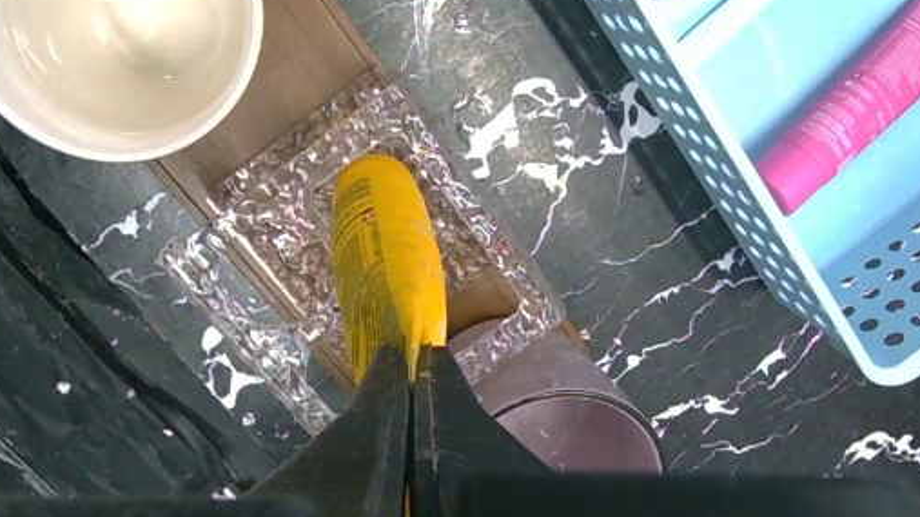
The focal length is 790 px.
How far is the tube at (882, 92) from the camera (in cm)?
37.1
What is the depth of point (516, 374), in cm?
28.3
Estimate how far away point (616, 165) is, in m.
0.378
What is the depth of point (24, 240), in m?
0.348
